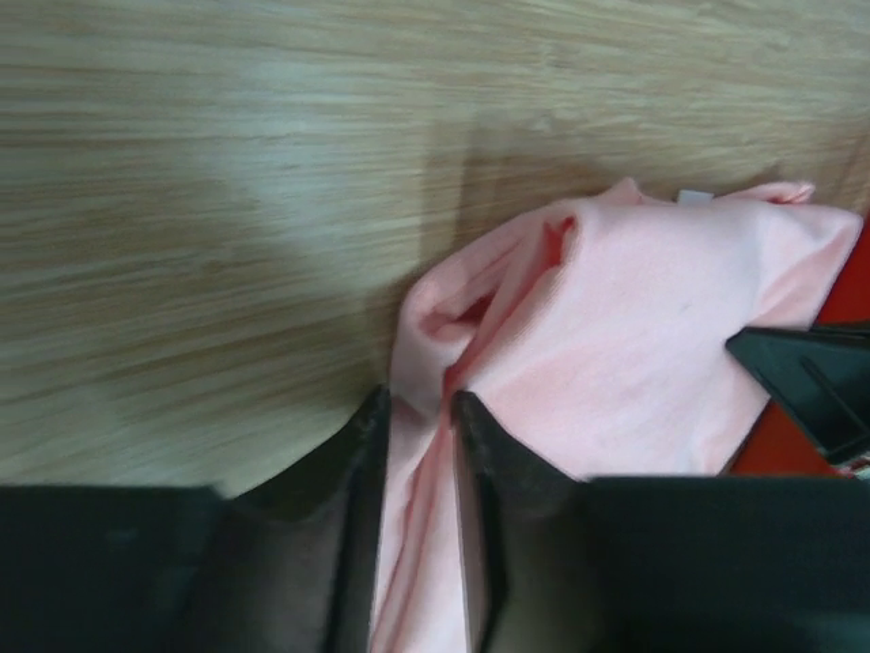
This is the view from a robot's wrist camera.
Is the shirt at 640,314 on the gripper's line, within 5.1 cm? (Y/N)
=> N
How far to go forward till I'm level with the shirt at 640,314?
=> 4 cm
